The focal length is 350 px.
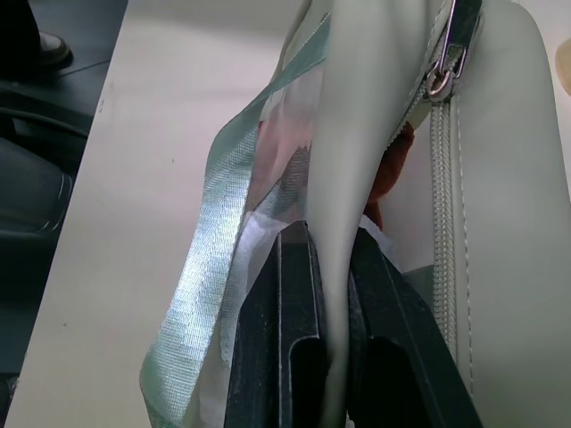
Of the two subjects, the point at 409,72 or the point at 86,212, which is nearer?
the point at 409,72

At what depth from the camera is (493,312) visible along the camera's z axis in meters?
0.077

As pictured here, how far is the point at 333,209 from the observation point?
0.072 metres

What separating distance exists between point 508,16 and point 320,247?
0.293 feet

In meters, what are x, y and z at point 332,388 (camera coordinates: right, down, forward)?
(0.009, 0.031, 0.063)

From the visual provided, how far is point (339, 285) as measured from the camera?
0.067 meters

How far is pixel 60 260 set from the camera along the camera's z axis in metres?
0.208

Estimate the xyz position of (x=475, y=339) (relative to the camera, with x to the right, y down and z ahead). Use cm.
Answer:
(4.4, 2.8, 7.8)

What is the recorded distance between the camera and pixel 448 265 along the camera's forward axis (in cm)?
8.4

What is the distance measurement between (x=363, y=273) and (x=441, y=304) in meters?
0.028

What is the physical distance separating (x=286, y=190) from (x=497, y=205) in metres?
0.060

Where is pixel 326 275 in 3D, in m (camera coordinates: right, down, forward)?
(0.009, 0.012, 0.068)

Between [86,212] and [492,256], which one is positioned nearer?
[492,256]

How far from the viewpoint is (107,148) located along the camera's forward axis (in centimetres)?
23.4

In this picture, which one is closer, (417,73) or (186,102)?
(417,73)

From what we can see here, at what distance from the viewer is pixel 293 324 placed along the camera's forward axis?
0.190ft

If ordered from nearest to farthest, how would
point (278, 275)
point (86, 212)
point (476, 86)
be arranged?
1. point (278, 275)
2. point (476, 86)
3. point (86, 212)

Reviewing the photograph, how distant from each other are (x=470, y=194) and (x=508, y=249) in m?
0.015

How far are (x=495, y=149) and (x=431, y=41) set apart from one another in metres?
0.031

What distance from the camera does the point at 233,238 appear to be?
0.120 m

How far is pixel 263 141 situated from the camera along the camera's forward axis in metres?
0.131

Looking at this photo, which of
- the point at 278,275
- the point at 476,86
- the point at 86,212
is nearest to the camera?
the point at 278,275
